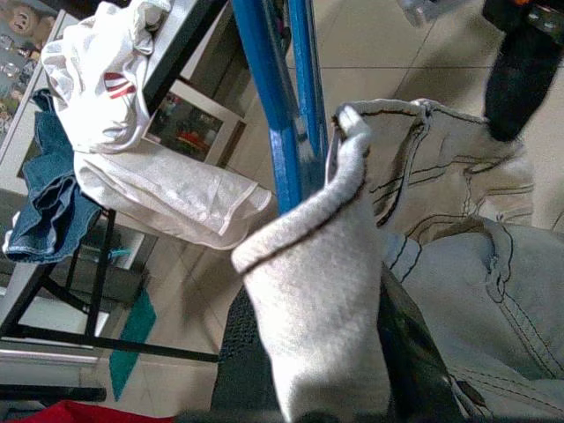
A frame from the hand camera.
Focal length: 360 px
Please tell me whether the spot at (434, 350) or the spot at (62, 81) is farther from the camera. the spot at (62, 81)
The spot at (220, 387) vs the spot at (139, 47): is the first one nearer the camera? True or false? true
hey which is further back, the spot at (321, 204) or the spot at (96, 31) the spot at (96, 31)
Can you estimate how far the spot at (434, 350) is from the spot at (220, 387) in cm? approx. 4.1 cm
